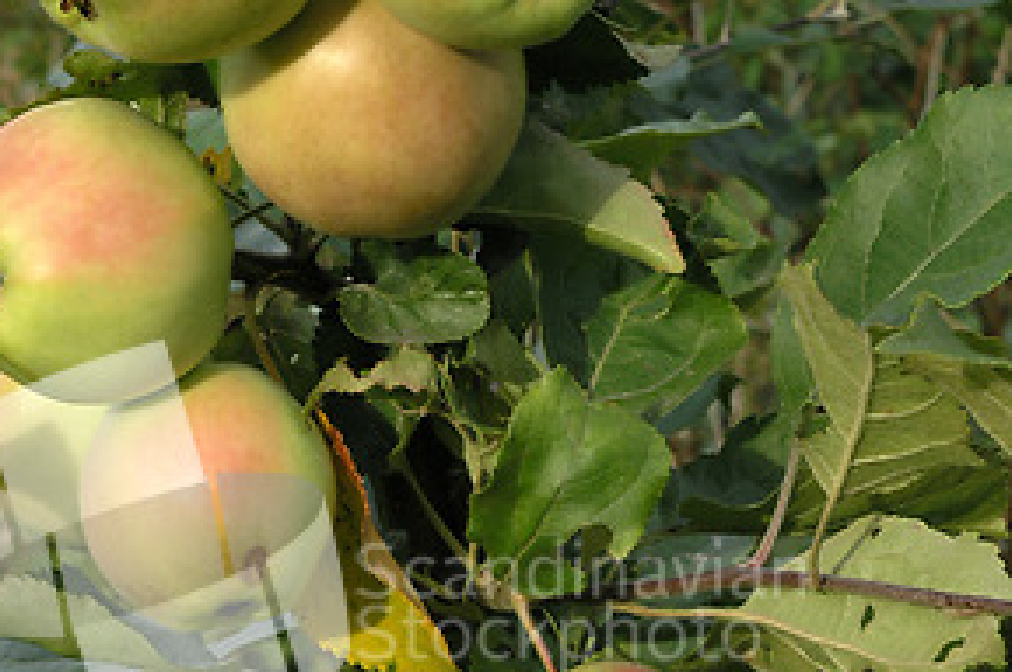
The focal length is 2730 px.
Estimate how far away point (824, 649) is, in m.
0.610
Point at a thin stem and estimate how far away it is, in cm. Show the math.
Pixel: (779, 509)
Opposite edges: (758, 568), (800, 442)
Span in the image = √((800 − 758)² + (568 − 442)²) = 133 px
Actual span ≈ 3.0 cm
Distance = focal length × actual span / span in the image = 2730 × 3.0 / 133 = 61.6 cm
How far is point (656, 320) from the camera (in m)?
0.642
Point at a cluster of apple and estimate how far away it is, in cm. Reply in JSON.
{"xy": [141, 267], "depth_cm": 58.5}
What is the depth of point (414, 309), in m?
0.604
